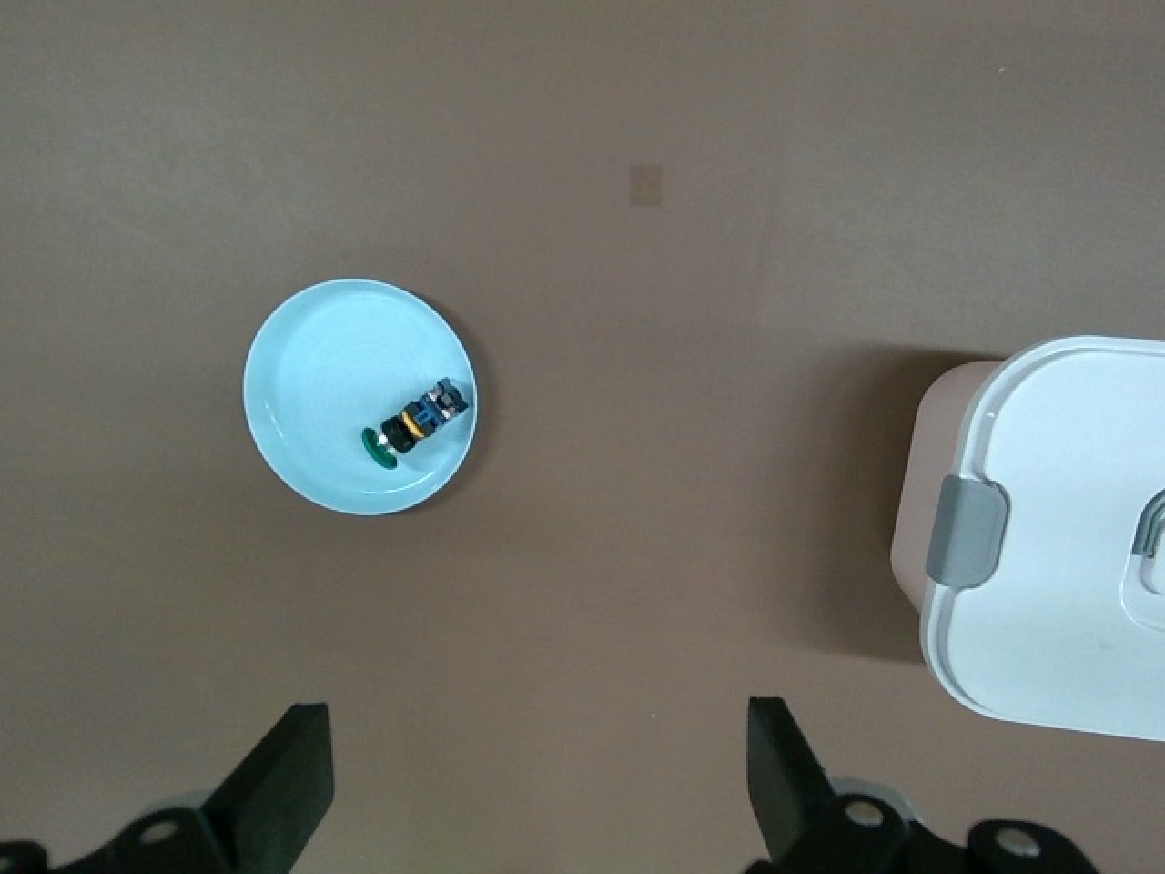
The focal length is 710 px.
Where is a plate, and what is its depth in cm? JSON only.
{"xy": [321, 376], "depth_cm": 56.1}
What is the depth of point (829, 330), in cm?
53.8
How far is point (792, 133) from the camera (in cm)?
51.4
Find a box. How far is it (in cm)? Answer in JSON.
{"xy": [1076, 528], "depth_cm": 40.0}
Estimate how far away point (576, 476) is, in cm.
56.9
